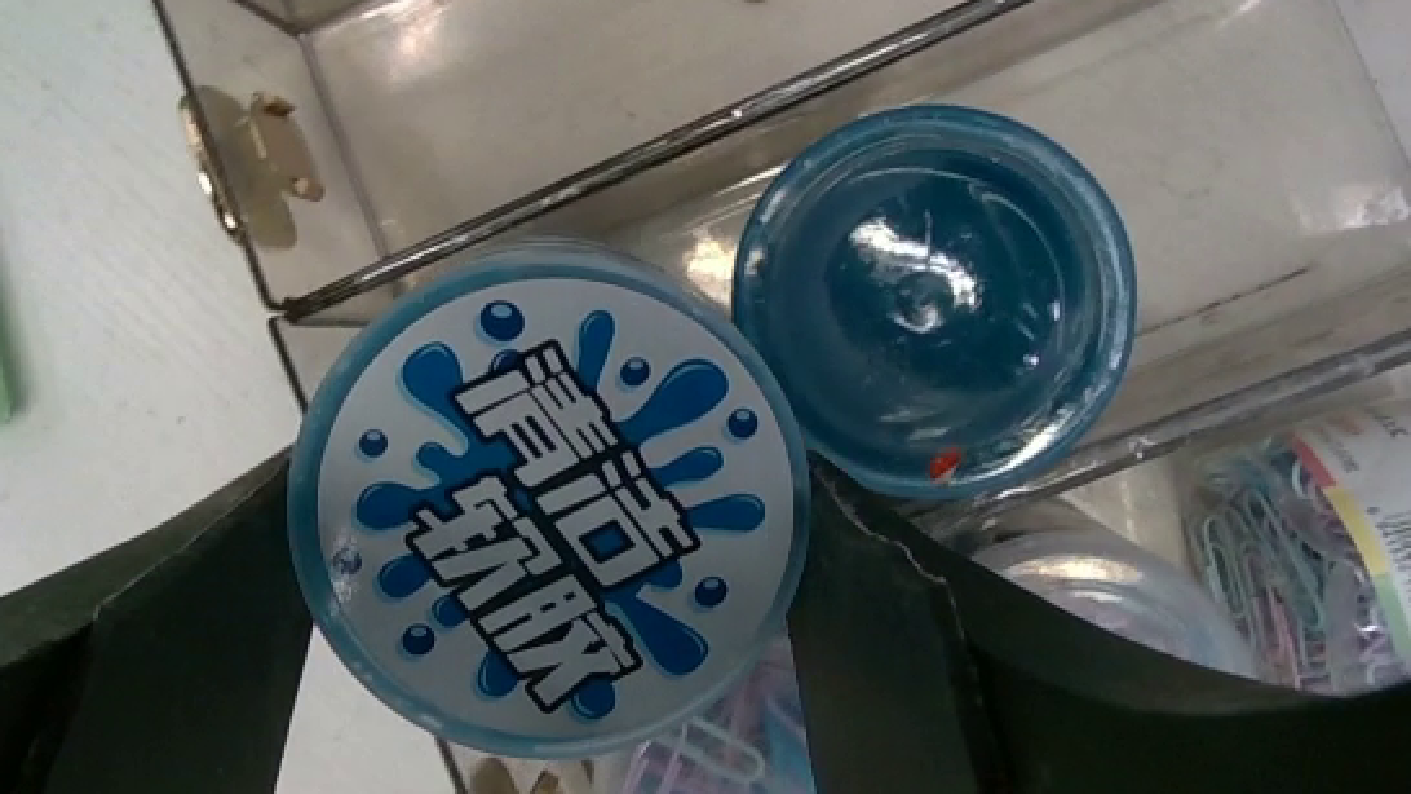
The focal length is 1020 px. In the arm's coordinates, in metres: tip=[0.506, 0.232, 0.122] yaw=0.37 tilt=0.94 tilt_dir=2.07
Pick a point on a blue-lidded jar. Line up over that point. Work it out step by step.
Blue-lidded jar: at (549, 503)
Going straight down, the gripper lands at: (557, 471)
Error right in the picture ≈ 0.006 m
Error up in the picture ≈ -0.001 m
Picture right, in the arm's axes = (cos(yaw), sin(yaw)) = (cos(0.37), sin(0.37)) = (0.932, 0.362)
Picture up, in the arm's axes = (-sin(yaw), cos(yaw)) = (-0.362, 0.932)
Move = error right × picture right + error up × picture up = 0.006 × (0.932, 0.362) + (-0.001) × (-0.362, 0.932) = (0.006, 0.001) m
Target = tip + move = (0.506, 0.232) + (0.006, 0.001) = (0.512, 0.233) m
Length of the move = √(0.006² + 0.001²) = 0.006 m
Lined up to begin with (within 0.02 m)? 0.006 < 0.02, so yes
